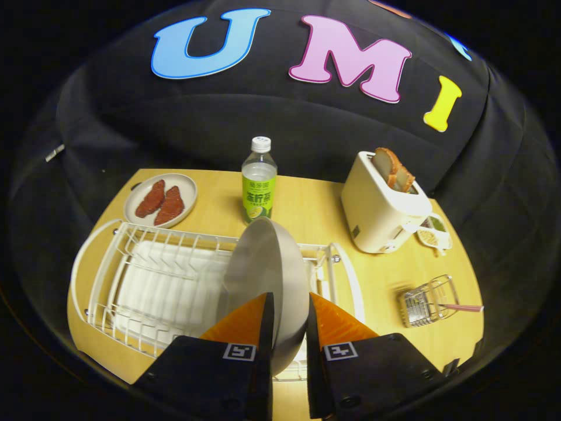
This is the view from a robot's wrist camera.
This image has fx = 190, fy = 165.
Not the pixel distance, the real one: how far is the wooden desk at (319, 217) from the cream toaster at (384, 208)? 176 mm.
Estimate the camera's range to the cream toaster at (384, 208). 299 mm.
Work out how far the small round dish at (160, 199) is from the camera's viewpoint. 399 mm.
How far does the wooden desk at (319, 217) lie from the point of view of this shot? 451 mm.
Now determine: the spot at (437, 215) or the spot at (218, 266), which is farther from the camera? The spot at (437, 215).
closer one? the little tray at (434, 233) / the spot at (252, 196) The spot at (252, 196).
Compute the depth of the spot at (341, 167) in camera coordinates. 618 mm.
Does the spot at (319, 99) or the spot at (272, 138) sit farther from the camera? The spot at (272, 138).
